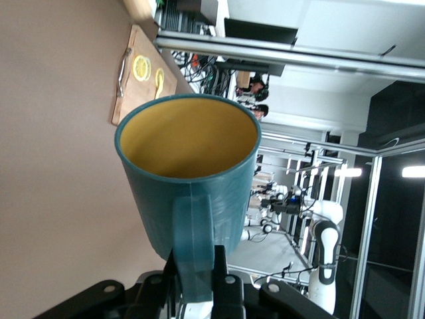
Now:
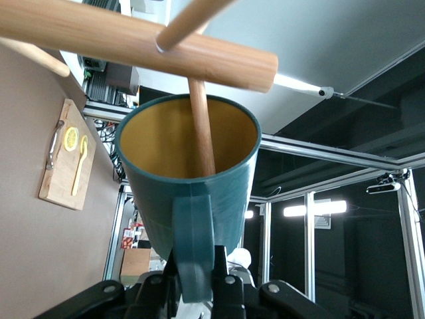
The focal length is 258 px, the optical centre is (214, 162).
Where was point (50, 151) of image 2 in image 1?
[118, 78]
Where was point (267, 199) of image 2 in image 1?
[377, 152]
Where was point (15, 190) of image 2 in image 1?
[83, 111]
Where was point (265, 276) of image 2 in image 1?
[364, 240]
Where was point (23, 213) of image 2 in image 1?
[96, 135]
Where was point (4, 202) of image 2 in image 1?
[72, 120]
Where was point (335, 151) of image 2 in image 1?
out of view
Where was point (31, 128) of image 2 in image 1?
[93, 51]
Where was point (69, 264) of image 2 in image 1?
hidden
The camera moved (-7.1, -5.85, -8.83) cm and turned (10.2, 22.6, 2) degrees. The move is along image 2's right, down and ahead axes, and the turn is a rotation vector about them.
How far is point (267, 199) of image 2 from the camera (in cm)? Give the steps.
In image 1: (377, 152)
Lens distortion: small
With the camera's turn undone = (377, 152) rotated by (-10.2, -22.6, -2) degrees = (259, 194)
Disparity in x = 259 - 267 = -8 px, too small to triangulate
Depth ≈ 214.9 cm
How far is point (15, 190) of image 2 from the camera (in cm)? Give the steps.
In image 1: (83, 111)
Lens distortion: small
With the camera's turn undone = (83, 111) rotated by (-10.2, -22.6, -2) degrees = (-84, 157)
Disparity in x = -84 - 15 = -99 px
Pixels from centre = -84 - 214 = -298 px
Depth = (focal length * move right - pixels from centre * move ahead) / disparity = (258 * (-7.1) - (-298) * (-8.83)) / (-99) = (-1831.8 - 2631.34) / (-99) = -4463.14 / (-99) = 45.1 cm
